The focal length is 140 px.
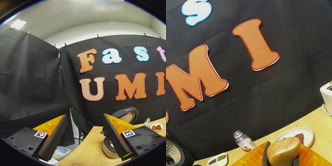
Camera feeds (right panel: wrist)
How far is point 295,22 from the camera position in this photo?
0.70m

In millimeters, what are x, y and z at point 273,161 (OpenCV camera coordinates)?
(17, 76, 101)

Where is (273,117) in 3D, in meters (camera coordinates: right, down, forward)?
(0.140, 0.231, 0.788)

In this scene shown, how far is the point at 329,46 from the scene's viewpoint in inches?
27.62

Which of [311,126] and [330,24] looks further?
[330,24]

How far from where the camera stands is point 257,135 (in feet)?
2.66

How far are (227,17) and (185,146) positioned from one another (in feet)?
3.41

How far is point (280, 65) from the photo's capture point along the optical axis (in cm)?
74.0

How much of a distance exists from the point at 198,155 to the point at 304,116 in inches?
33.01

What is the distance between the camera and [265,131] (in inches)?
31.70

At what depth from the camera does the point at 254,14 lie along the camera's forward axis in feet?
2.32

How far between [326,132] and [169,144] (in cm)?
62.5

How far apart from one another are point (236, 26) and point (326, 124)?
73.5 centimetres

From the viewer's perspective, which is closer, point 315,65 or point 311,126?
point 311,126

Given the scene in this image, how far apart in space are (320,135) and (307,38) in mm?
584

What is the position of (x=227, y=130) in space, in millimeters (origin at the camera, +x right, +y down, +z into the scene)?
(-142, 325, 812)

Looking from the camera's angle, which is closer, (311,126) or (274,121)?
(311,126)

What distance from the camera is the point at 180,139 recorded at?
0.88 m

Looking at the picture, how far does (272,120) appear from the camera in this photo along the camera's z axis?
792 mm

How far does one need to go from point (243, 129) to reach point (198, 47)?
1.957 feet

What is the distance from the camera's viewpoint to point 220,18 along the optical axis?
0.72 m
